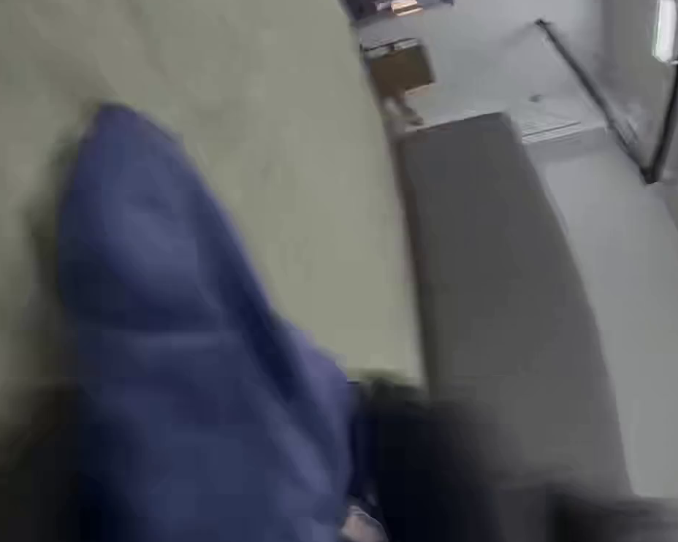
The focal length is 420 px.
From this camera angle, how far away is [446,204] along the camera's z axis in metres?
1.340

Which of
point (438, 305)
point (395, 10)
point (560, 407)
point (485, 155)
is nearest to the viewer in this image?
point (560, 407)

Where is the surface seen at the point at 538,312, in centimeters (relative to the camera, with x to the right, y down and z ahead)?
(54.0, 12.7, 106.5)

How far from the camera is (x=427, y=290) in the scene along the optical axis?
120.0 cm

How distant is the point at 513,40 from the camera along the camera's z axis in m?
6.832

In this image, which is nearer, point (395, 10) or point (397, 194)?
point (397, 194)

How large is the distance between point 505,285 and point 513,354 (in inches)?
7.90

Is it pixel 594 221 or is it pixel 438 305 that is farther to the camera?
pixel 594 221

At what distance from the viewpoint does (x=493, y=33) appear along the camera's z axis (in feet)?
22.138

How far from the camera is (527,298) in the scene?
109.4 centimetres

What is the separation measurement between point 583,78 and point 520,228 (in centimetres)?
621.2

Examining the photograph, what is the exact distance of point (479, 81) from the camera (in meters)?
7.618

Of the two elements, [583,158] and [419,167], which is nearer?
[419,167]

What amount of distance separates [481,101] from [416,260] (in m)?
8.049

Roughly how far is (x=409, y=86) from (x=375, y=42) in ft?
7.349

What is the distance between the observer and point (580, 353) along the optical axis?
976 mm

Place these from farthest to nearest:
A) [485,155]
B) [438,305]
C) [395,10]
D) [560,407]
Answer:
[395,10]
[485,155]
[438,305]
[560,407]

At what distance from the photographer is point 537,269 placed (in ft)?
3.705

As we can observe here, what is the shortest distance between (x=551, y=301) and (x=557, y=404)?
27.6 cm

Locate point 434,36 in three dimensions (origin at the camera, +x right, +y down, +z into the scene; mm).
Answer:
(1965, -4187, 6835)

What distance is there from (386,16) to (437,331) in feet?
23.313

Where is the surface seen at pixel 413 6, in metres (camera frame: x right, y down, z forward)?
(1.536, -4.521, 6.330)

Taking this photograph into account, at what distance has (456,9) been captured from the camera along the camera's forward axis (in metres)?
6.343
